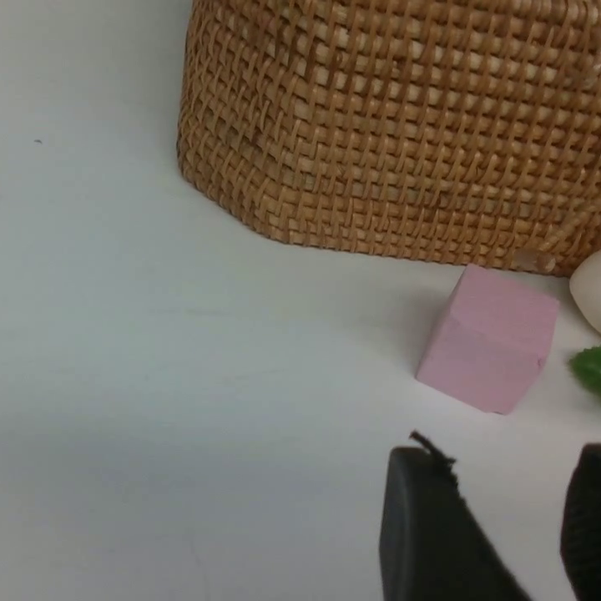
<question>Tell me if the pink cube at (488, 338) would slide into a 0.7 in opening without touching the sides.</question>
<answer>No.</answer>
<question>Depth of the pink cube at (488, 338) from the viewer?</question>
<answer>24.5 cm.</answer>
